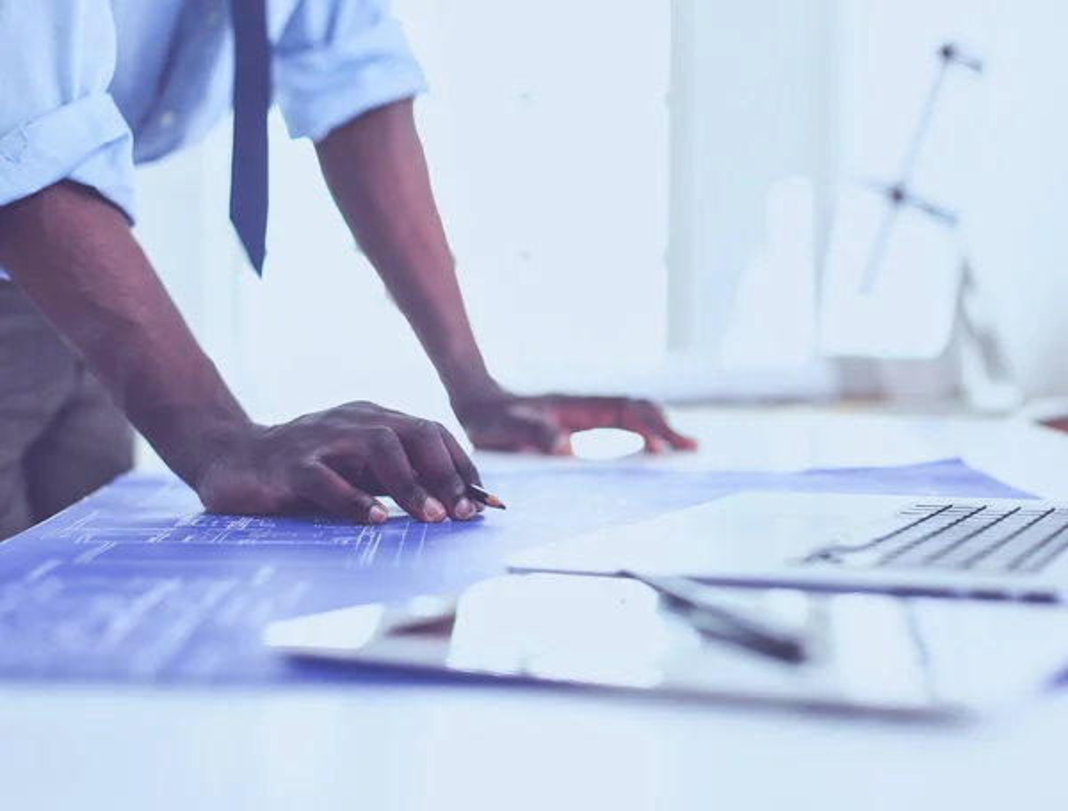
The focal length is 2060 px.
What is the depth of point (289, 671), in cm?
105.3
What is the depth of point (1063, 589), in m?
1.129
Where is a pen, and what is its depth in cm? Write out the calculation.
Location: (723, 619)
Opposite edges: (622, 571), (805, 658)
Size in the image = √((805 − 622)² + (658 − 571)²) = 203 px
True size ≈ 10.5 cm
Depth = focal length × true size ÷ size in the image = 2060 × 10.5 ÷ 203 = 106.6 cm
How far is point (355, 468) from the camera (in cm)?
136.8
